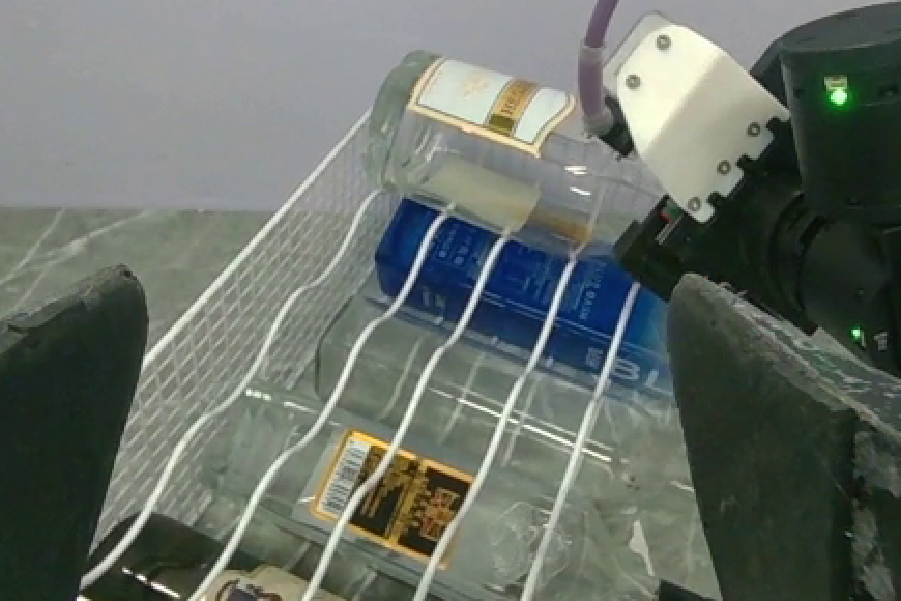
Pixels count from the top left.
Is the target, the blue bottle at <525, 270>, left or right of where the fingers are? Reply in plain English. In the photo, the blue bottle at <525, 270> is found to the right of the gripper.
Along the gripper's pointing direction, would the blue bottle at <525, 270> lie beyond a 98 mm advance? Yes.
